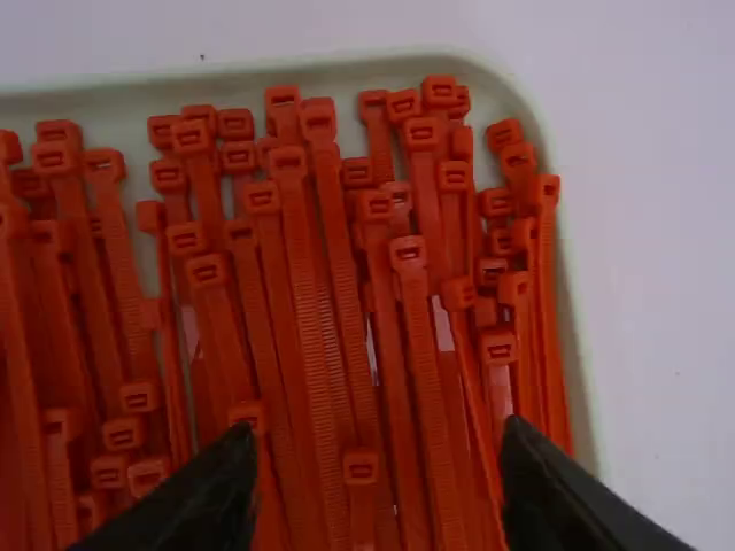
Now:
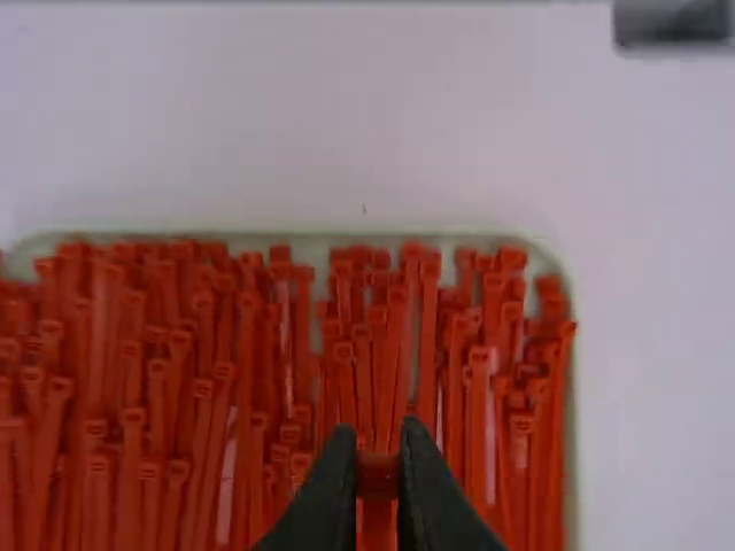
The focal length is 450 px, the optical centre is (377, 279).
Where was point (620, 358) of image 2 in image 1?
[620, 232]
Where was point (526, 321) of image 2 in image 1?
[481, 196]
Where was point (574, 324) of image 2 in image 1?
[556, 180]
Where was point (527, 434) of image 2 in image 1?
[508, 363]
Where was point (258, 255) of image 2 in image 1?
[12, 138]
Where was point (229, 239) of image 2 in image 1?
out of view
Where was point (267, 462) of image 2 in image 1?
[89, 487]
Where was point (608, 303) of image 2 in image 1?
[592, 155]
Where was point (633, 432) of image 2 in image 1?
[651, 334]
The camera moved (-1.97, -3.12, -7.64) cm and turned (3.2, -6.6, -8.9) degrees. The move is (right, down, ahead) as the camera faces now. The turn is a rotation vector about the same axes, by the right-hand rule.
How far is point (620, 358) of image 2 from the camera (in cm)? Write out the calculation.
Same point in image 1: (620, 232)
Lens distortion: small
Without the rotation = (620, 232) rotated by (-3.2, 6.6, 8.9) degrees = (694, 300)
Disparity in x = 694 - 620 = 74 px
Pixels from centre = 694 - 377 = 317 px
Depth = (focal length * move right - pixels from centre * move ahead) / disparity = (450 * (-1.97) - 317 * (-7.64)) / 74 = (-886.5 - (-2421.88)) / 74 = 1535.38 / 74 = 20.7 cm
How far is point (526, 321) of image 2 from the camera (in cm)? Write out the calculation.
Same point in image 1: (481, 196)
Lens distortion: small
Without the rotation = (481, 196) rotated by (-3.2, 6.6, 8.9) degrees = (546, 241)
Disparity in y = 241 - 321 = -80 px
Pixels from centre = 241 - 279 = -38 px
Depth = (focal length * move down - pixels from centre * move ahead) / disparity = (450 * (-3.12) - (-38) * (-7.64)) / (-80) = (-1404 - 290.32) / (-80) = -1694.32 / (-80) = 21.2 cm
